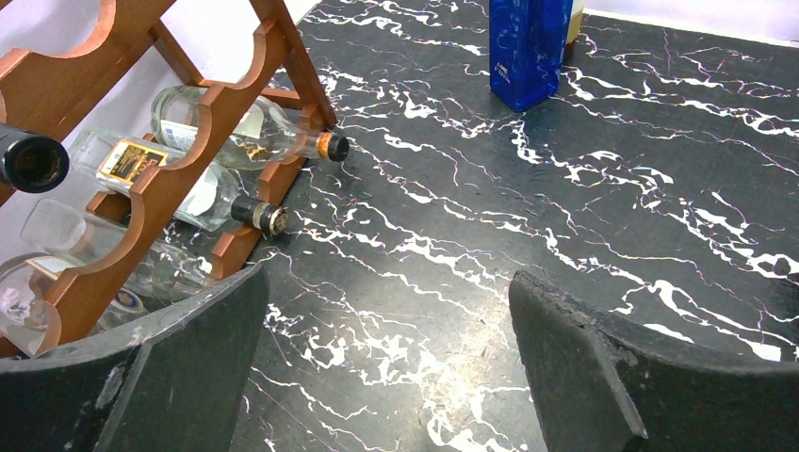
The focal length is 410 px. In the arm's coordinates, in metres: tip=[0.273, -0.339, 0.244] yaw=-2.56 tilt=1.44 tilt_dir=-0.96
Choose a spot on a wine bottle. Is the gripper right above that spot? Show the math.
Wine bottle: at (34, 167)
Spot straight below the gripper: (441, 393)
Gap right in the picture ≈ -0.174 m
Gap up in the picture ≈ 0.067 m
Picture right, in the arm's axes = (cos(yaw), sin(yaw)) = (cos(-2.56), sin(-2.56)) = (-0.836, -0.549)
Picture up, in the arm's axes = (-sin(yaw), cos(yaw)) = (0.549, -0.836)
Move = gap right × picture right + gap up × picture up = -0.174 × (-0.836, -0.549) + 0.067 × (0.549, -0.836) = (0.182, 0.040) m
New position = tip + move = (0.273, -0.339) + (0.182, 0.040) = (0.455, -0.299) m
Length of the move = √(0.182² + 0.040²) = 0.186 m
Lined up (within 0.02 m)? 0.186 ≥ 0.02, so no
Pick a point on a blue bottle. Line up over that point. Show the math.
Blue bottle: at (528, 23)
Spot straight below the gripper: (441, 393)
Gap right in the picture ≈ 0.112 m
Gap up in the picture ≈ 0.305 m
Picture right, in the arm's axes = (cos(yaw), sin(yaw)) = (cos(-2.56), sin(-2.56)) = (-0.836, -0.549)
Picture up, in the arm's axes = (-sin(yaw), cos(yaw)) = (0.549, -0.836)
Move = gap right × picture right + gap up × picture up = 0.112 × (-0.836, -0.549) + 0.305 × (0.549, -0.836) = (0.074, -0.316) m
New position = tip + move = (0.273, -0.339) + (0.074, -0.316) = (0.347, -0.655) m
Length of the move = √(0.074² + (-0.316)²) = 0.325 m
Lined up before moving (within 0.02 m)? 0.325 ≥ 0.02, so no
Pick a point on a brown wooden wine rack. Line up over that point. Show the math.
Brown wooden wine rack: at (71, 79)
Spot straight below the gripper: (441, 393)
Gap right in the picture ≈ -0.202 m
Gap up in the picture ≈ 0.150 m
Picture right, in the arm's axes = (cos(yaw), sin(yaw)) = (cos(-2.56), sin(-2.56)) = (-0.836, -0.549)
Picture up, in the arm's axes = (-sin(yaw), cos(yaw)) = (0.549, -0.836)
Move = gap right × picture right + gap up × picture up = -0.202 × (-0.836, -0.549) + 0.150 × (0.549, -0.836) = (0.251, -0.015) m
New position = tip + move = (0.273, -0.339) + (0.251, -0.015) = (0.524, -0.354) m
Length of the move = √(0.251² + (-0.015)²) = 0.251 m
Lined up before moving (within 0.02 m)? 0.251 ≥ 0.02, so no
